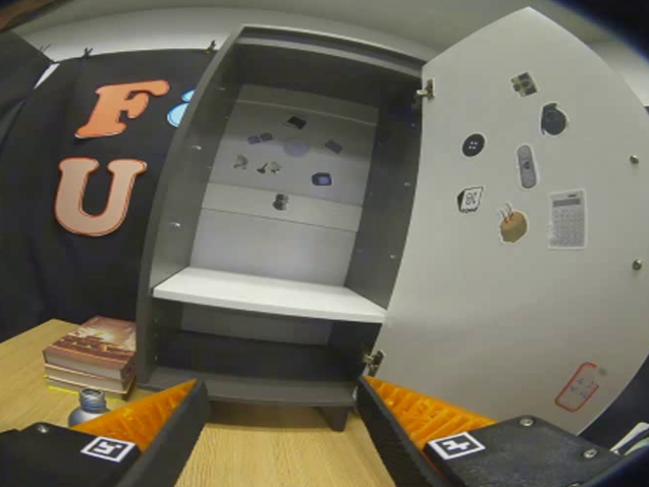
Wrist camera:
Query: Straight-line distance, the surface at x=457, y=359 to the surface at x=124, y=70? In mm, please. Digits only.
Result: 1246
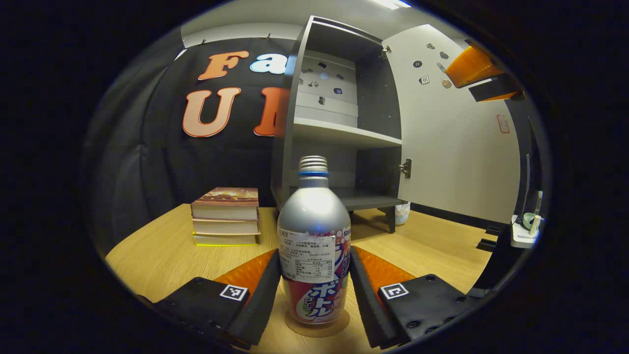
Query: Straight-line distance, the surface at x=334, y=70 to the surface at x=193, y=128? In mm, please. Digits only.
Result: 792
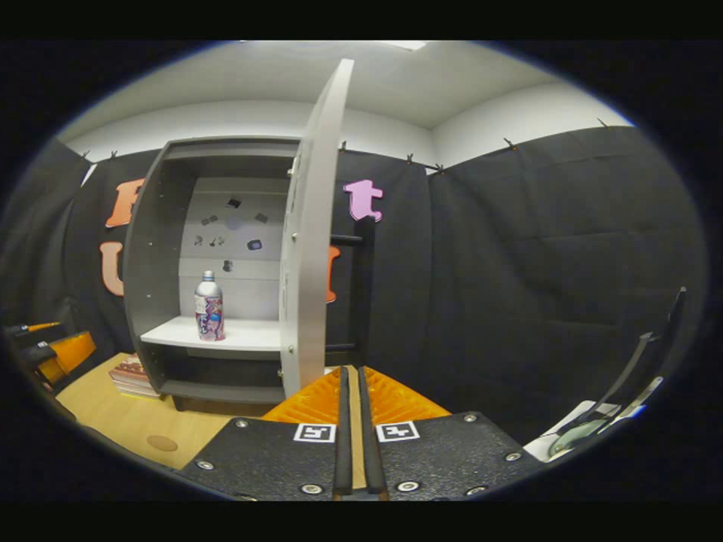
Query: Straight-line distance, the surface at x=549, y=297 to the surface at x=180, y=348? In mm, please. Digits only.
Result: 1356
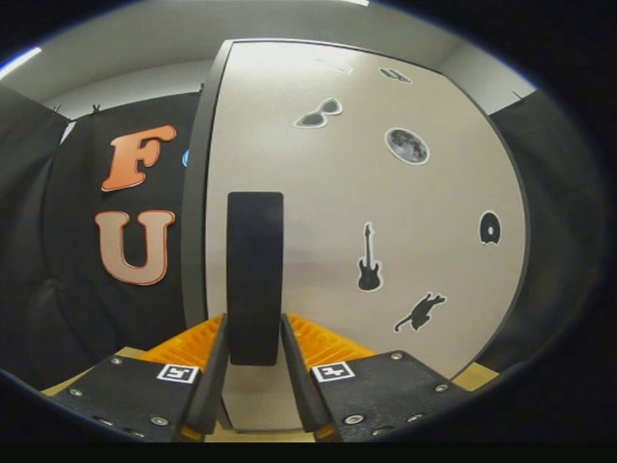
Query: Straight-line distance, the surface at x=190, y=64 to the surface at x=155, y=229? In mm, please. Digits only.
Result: 1562
